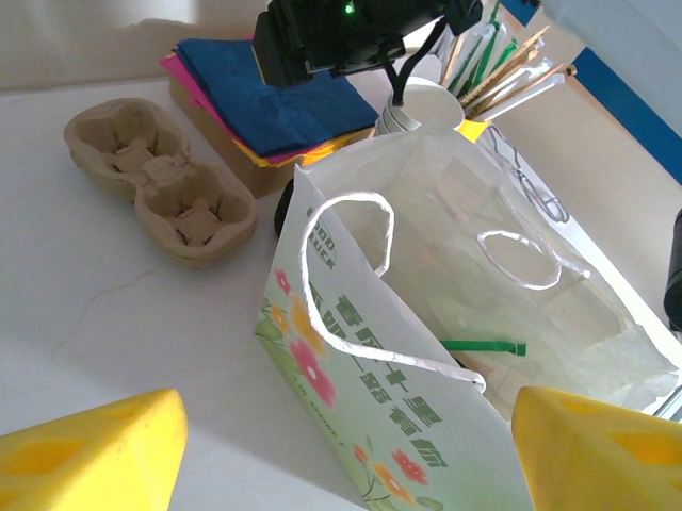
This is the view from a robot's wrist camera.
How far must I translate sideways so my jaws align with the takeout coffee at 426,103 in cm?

9.1 centimetres right

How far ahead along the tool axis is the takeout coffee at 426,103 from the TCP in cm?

about 42.7 centimetres

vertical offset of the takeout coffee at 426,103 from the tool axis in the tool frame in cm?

2.2 centimetres up

